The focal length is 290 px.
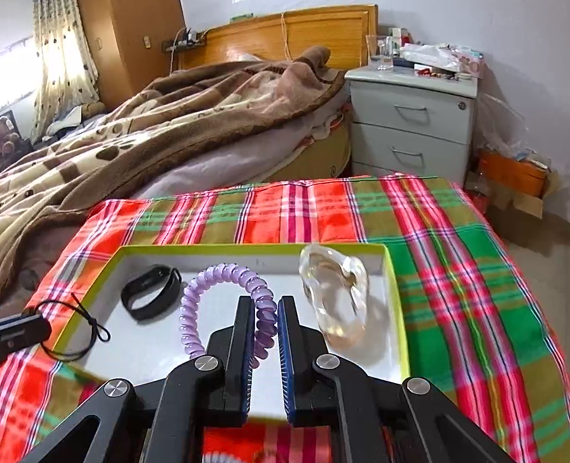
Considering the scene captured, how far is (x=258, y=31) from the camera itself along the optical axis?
4.220ft

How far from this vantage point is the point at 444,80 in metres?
0.662

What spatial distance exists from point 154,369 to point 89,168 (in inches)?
29.85

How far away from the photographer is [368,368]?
7.51 inches

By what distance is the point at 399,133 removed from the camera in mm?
795

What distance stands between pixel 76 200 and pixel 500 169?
4.067 ft

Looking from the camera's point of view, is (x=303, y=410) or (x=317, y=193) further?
(x=317, y=193)

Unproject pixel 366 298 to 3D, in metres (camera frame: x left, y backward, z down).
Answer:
(-0.059, -0.200, 0.048)

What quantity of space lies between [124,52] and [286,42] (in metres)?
1.116

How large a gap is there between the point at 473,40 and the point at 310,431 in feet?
4.297

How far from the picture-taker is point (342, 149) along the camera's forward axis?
0.914 metres

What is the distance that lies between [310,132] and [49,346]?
0.765 metres

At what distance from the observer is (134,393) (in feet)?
0.207

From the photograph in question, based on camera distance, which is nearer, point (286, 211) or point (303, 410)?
point (303, 410)

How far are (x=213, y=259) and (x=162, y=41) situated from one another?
204.6cm

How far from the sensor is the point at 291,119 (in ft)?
2.231

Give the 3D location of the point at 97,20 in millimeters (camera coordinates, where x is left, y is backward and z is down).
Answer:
(1342, -1396, -1578)

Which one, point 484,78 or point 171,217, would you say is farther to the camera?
point 484,78

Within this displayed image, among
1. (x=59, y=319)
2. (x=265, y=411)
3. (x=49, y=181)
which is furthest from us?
(x=49, y=181)

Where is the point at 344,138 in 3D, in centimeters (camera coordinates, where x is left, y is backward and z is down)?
(-19.7, -90.8, -30.1)

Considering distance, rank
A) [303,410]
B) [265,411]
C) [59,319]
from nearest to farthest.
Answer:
[303,410] → [265,411] → [59,319]

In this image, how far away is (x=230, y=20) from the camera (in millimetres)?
1442

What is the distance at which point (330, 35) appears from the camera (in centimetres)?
107.1
